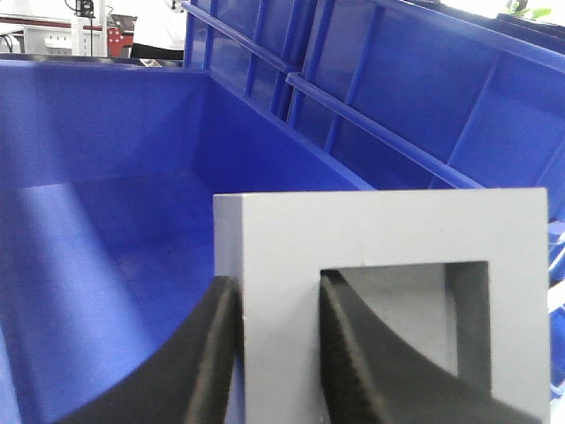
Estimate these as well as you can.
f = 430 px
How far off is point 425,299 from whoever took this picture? 13.6 centimetres
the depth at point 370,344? 8.1 centimetres
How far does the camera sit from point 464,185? 51.8 centimetres
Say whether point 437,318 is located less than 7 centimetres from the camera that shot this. no
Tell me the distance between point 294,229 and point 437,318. 6.0 centimetres
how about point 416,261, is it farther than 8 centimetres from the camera yes
